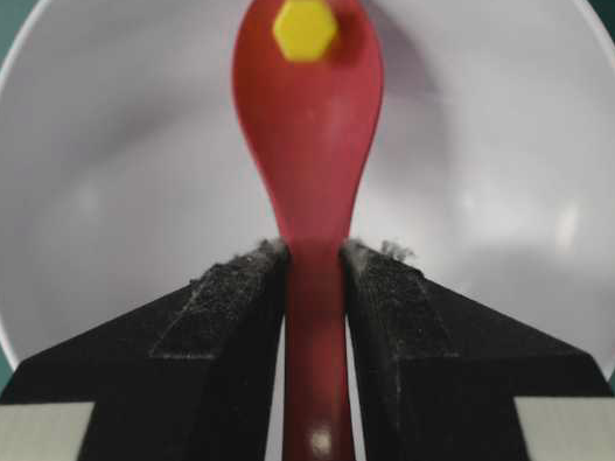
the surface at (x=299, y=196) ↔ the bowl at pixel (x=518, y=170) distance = 3 in
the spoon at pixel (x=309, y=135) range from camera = 7 in
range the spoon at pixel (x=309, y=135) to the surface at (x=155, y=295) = 3 in
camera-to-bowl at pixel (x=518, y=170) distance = 8 in
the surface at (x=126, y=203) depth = 8 in
